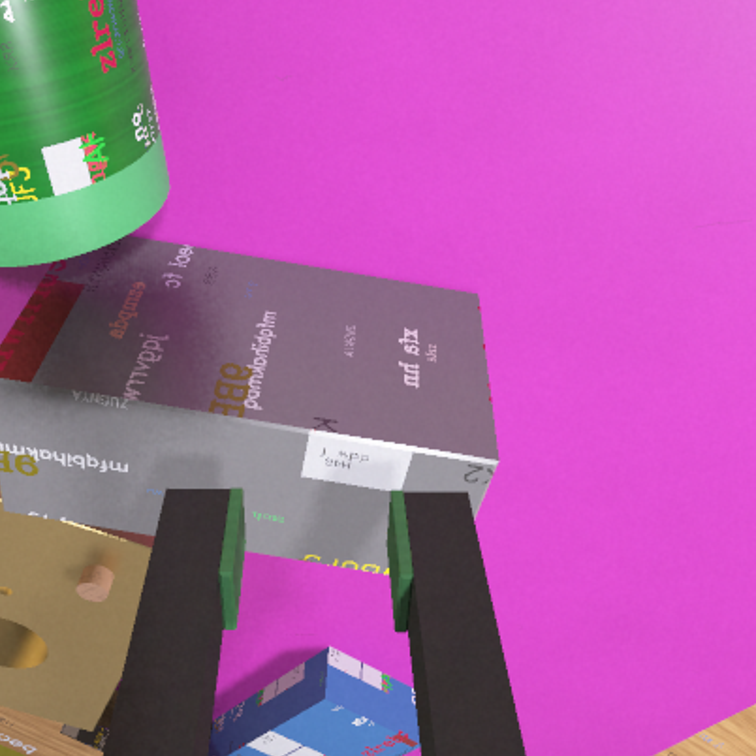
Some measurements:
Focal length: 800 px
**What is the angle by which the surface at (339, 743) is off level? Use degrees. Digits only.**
0

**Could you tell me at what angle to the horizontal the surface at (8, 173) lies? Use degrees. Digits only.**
16

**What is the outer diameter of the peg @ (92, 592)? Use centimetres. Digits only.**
1.1

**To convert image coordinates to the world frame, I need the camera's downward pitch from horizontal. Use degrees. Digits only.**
49

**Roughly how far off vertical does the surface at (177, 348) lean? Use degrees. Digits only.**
0

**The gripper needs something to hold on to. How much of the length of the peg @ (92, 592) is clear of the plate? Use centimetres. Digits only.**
0.7

